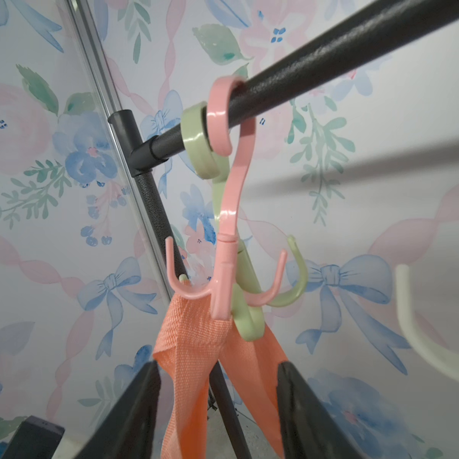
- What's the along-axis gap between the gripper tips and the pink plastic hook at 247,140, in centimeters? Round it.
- Approximately 7 cm.
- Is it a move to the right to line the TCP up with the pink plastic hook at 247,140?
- Yep.
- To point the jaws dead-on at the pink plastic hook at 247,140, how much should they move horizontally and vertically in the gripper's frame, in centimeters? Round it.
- Right 1 cm, then up 7 cm.
